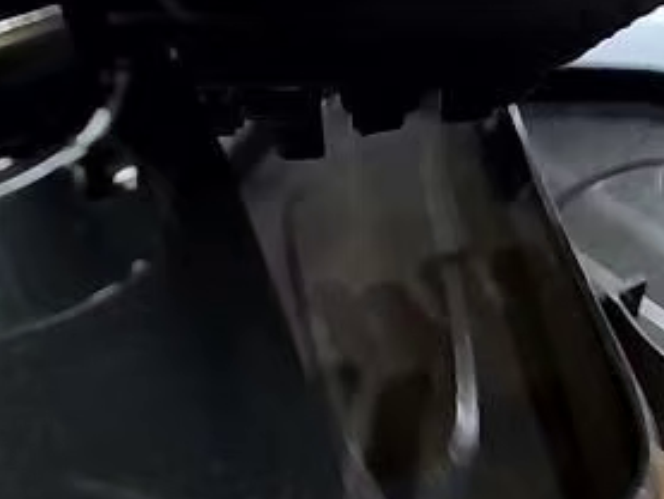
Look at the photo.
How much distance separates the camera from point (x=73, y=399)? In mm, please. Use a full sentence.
In this image, the depth of point (x=73, y=399) is roughly 62 millimeters.

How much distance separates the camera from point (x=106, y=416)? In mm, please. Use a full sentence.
The camera is separated from point (x=106, y=416) by 64 millimeters.

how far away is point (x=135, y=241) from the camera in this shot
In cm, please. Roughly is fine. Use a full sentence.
Point (x=135, y=241) lies at roughly 6 centimeters from the camera.

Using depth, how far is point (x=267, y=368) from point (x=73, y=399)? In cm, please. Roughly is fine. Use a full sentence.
The Euclidean distance from point (x=267, y=368) to point (x=73, y=399) measures 2 centimeters.

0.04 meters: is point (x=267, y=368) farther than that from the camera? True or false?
true

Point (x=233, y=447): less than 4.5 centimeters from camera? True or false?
false

